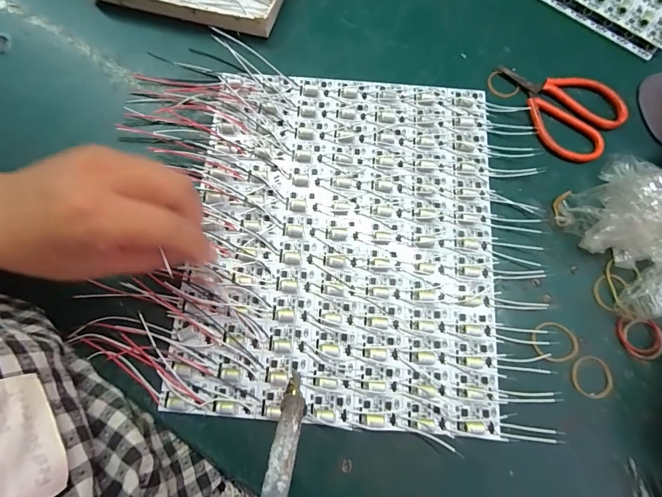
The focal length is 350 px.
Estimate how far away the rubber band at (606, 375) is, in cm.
25.8
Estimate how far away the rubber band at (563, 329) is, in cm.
26.3
